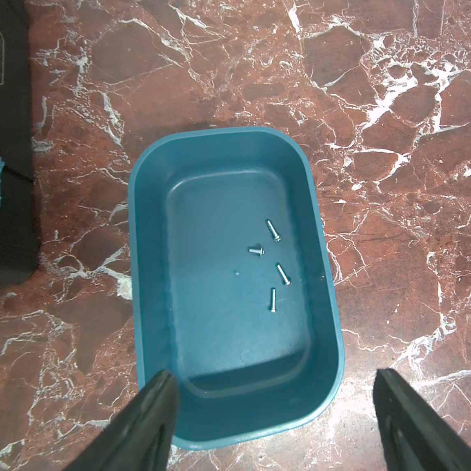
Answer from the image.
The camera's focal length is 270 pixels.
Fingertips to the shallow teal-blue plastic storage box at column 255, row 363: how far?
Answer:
0.201 m
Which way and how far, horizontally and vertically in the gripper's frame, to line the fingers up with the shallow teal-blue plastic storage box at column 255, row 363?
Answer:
0.019 m to the left, 0.154 m down
